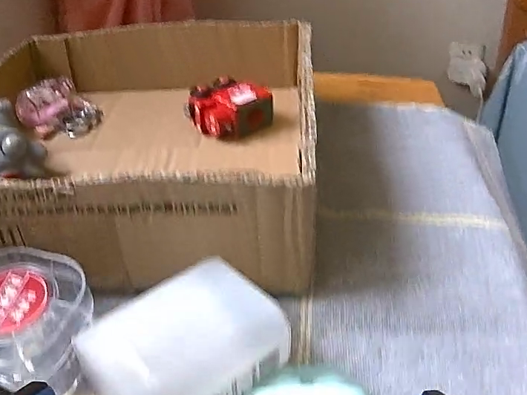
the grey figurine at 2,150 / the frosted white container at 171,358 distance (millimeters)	204
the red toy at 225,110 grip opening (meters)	0.065
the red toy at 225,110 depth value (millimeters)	390
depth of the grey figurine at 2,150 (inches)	13.4
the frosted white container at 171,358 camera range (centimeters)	23.0
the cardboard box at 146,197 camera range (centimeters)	26.3
